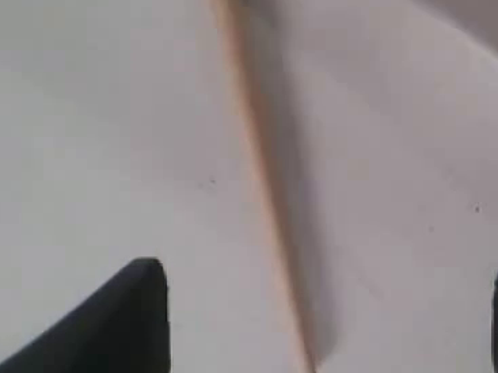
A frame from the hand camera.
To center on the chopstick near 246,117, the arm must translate left.
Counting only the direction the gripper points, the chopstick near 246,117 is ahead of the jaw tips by 5 cm.
